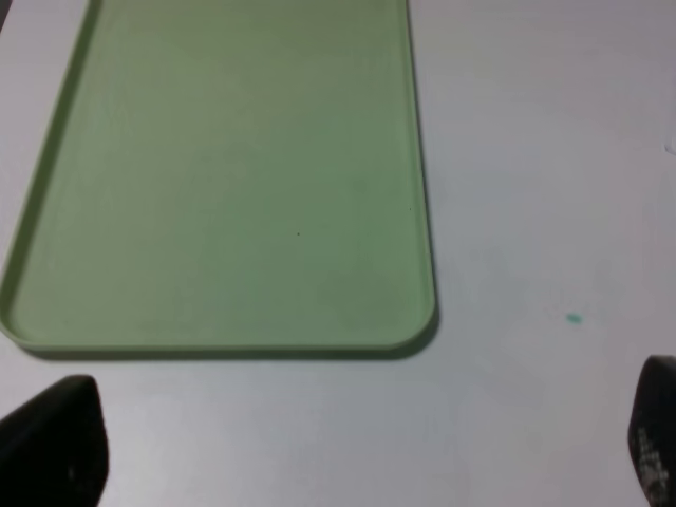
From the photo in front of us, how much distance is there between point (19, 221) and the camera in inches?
15.40

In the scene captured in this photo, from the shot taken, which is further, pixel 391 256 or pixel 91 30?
pixel 91 30

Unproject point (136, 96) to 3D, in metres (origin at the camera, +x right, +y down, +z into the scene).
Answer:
(-0.145, -0.112, 0.469)

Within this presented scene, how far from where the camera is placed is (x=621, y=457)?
0.34m

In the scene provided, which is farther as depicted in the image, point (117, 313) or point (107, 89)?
point (107, 89)

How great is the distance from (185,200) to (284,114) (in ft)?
0.33

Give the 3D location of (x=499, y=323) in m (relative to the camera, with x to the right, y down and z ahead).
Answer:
(0.096, 0.043, 0.380)

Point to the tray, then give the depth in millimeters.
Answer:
[210,210], 416 millimeters

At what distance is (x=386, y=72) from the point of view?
49.3 cm

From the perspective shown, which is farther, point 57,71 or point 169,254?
point 57,71

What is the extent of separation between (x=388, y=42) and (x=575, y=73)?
0.479ft

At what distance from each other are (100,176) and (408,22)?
10.80 inches

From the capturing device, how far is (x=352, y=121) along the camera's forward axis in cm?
46.3

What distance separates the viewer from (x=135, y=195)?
1.377ft

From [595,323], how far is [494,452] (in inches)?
4.06

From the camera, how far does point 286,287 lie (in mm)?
386

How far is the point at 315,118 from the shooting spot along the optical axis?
463 millimetres

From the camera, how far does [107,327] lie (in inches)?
14.43
